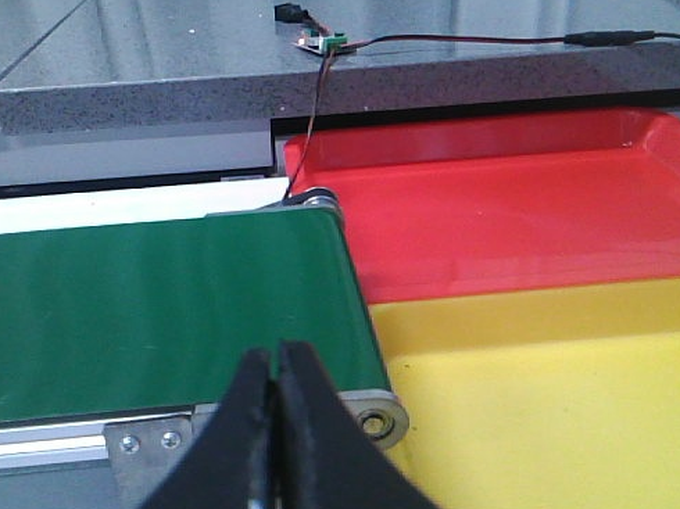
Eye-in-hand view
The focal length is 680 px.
If x were measured leftward from the right edge, which of the yellow tray at pixel (x=562, y=405) and the image centre would have the higher x, the centre or the object?
Answer: the centre
Would the yellow tray at pixel (x=562, y=405) have to move leftward in the picture to reach its centre?
Answer: yes
If I flick the green conveyor belt at pixel (x=95, y=319) sideways toward whichever left-or-right border of the image is closest, does it go right or left?
Answer: left
